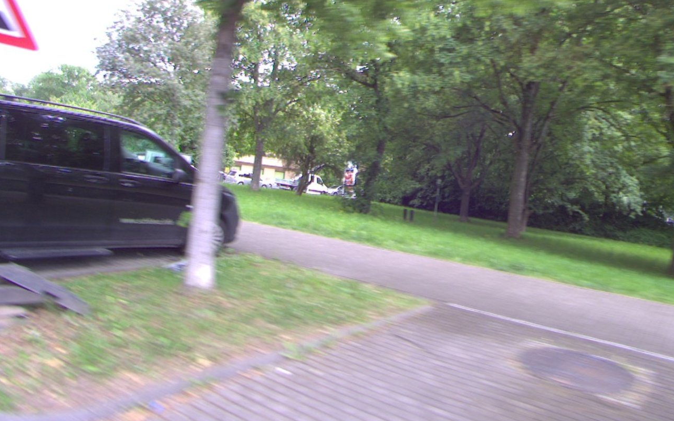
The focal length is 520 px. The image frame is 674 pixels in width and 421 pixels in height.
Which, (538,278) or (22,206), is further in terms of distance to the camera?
(538,278)

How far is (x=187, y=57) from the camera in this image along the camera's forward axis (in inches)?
837

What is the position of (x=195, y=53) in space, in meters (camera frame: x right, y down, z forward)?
(-5.55, -6.01, 21.13)

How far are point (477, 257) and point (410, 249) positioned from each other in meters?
1.41

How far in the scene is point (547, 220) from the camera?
39352 mm

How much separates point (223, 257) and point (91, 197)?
219 cm

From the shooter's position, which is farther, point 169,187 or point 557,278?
point 557,278

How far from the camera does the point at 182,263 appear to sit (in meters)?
6.93

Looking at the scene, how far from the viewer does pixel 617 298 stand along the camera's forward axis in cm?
749

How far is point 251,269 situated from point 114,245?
1750mm

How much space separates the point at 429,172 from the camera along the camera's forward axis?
43.3m

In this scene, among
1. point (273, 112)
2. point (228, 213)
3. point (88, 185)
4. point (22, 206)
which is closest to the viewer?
point (22, 206)

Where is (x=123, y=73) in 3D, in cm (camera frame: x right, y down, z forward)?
(-854, -532, 2174)

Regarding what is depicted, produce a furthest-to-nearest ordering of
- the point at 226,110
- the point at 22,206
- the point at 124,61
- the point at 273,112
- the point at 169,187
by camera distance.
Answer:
the point at 273,112
the point at 124,61
the point at 169,187
the point at 22,206
the point at 226,110

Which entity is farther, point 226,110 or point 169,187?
point 169,187

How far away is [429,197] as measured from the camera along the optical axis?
154 feet

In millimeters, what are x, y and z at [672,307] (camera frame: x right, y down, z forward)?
(4945, 1383, 7221)

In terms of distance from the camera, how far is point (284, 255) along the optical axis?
8479 millimetres

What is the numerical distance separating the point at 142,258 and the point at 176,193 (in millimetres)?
991

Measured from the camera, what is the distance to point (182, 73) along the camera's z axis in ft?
76.9

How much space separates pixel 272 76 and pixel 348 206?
10.8 m

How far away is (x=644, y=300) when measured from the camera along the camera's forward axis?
24.6ft

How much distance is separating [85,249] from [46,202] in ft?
2.70
